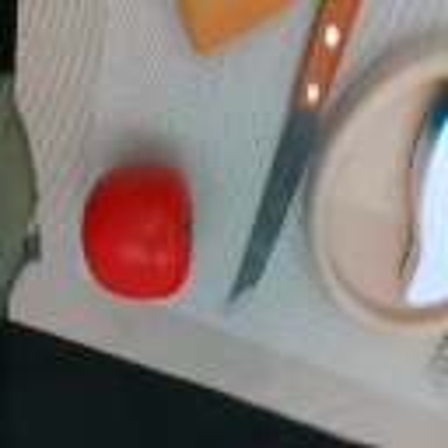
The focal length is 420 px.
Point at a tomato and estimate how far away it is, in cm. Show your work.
Location: (134, 232)
Endpoints: (82, 232), (190, 232)
Size in pixels = 190 - 82 = 108 px
Real size ≈ 5.6 cm
Depth = focal length × real size / size in pixels = 420 × 5.6 / 108 = 21.8 cm
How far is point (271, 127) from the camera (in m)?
0.240
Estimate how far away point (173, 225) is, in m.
0.222
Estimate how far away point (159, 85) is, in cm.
22.9
